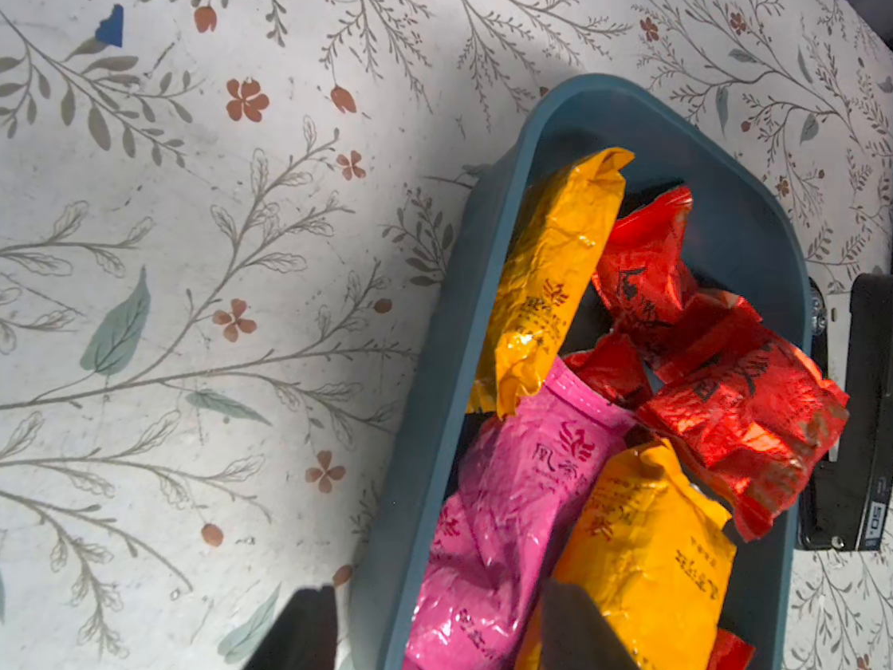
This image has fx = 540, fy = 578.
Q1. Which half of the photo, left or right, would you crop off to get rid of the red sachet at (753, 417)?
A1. Right

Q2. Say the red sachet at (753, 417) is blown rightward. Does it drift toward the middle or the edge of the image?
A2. The edge

